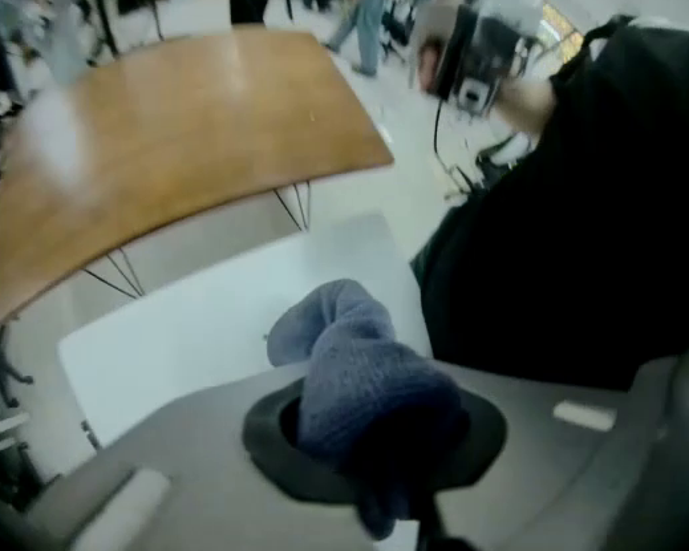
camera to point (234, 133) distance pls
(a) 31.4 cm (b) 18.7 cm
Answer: a
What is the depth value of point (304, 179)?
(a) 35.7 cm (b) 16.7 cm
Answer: a
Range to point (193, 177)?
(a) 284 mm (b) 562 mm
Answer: a
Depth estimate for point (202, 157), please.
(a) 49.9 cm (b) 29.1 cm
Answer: b
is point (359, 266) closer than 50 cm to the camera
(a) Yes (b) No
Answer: a
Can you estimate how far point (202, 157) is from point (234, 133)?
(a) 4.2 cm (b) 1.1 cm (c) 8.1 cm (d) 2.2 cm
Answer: c
